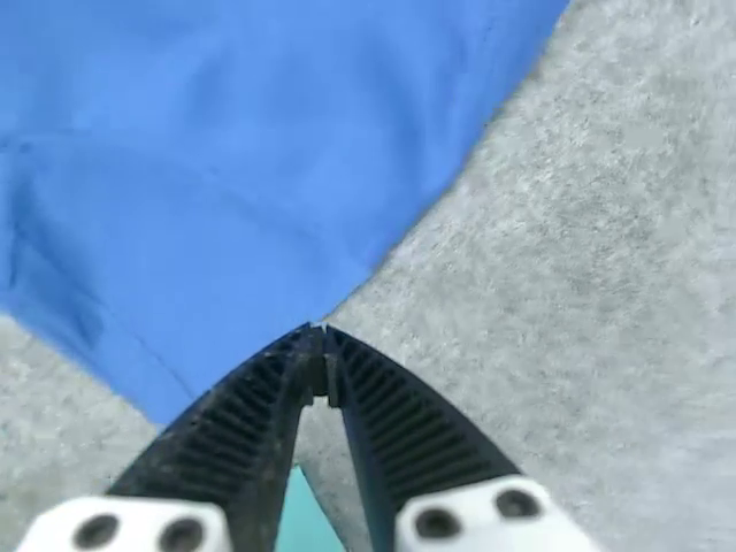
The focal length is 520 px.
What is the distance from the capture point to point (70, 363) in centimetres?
20.6

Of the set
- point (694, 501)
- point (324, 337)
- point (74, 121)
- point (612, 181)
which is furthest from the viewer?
point (694, 501)

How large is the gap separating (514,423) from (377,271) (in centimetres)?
10.9

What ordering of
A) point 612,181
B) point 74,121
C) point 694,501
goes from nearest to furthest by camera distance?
point 74,121 → point 612,181 → point 694,501

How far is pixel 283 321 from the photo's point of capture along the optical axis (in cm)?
21.7

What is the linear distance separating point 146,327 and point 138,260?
2.7 cm

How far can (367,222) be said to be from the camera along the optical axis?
21.0 cm

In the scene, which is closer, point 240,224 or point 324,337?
point 324,337

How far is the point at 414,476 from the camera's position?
0.085 m

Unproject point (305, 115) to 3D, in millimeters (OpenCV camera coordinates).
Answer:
(-21, -56, 193)

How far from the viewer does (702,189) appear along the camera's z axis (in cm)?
23.4

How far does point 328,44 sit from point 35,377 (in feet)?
0.556

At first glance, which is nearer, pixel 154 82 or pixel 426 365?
pixel 154 82

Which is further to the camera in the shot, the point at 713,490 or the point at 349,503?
the point at 713,490

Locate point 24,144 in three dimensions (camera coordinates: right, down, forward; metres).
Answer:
(-0.115, -0.042, 0.179)

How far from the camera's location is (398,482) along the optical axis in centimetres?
8.5

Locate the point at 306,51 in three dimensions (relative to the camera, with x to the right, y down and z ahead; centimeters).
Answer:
(-2.0, -7.7, 18.6)

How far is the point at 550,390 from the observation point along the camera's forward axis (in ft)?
0.838

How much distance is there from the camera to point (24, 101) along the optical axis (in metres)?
0.175

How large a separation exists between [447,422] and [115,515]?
56 millimetres

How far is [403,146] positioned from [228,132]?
66mm

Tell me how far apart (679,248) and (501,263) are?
87 millimetres

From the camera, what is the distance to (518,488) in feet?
0.261
